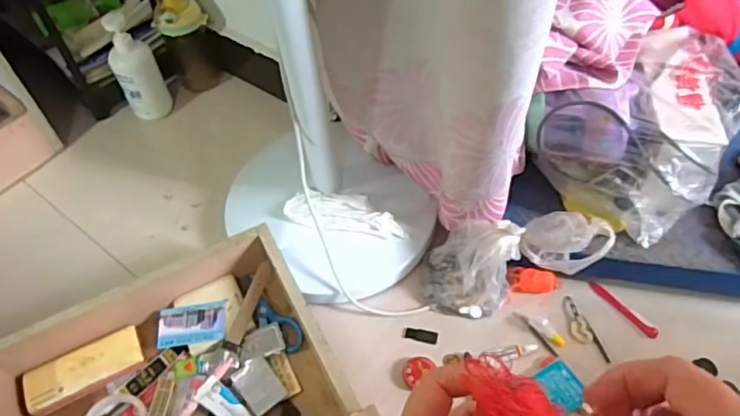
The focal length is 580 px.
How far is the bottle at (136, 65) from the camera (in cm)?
102.8
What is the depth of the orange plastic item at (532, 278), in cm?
80.5
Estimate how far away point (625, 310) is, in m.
0.78
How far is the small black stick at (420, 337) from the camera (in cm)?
78.3
